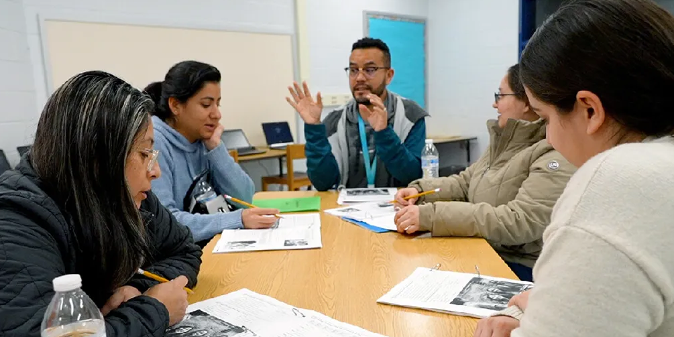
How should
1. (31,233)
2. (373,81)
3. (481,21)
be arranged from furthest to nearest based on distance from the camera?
(481,21)
(373,81)
(31,233)

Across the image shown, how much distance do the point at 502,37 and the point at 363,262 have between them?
15.5 feet

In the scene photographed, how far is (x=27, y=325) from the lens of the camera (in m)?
0.86

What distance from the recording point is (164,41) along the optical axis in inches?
172

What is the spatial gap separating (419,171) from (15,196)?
2072 millimetres

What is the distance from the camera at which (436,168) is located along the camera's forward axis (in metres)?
2.91

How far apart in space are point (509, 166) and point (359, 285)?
80 centimetres

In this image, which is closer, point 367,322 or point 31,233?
point 31,233

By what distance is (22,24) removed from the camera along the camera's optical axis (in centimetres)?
362

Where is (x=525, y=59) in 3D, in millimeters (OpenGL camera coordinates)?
(312, 180, -858)

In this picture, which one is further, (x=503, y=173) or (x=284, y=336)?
(x=503, y=173)

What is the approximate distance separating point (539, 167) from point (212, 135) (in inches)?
55.4

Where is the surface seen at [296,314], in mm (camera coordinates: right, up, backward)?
(-90, -325, -1159)

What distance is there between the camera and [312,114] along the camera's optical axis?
8.79 feet

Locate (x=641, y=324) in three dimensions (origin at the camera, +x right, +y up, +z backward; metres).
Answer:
(0.36, -0.19, -0.61)

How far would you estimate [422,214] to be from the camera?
177 cm

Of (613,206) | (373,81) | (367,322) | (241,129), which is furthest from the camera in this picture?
(241,129)

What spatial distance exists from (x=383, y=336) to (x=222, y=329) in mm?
339

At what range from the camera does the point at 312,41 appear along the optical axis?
17.4ft

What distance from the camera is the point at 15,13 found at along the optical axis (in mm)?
3530

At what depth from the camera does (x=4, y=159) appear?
310 centimetres

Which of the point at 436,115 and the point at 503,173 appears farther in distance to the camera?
the point at 436,115

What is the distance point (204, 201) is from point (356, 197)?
702 mm
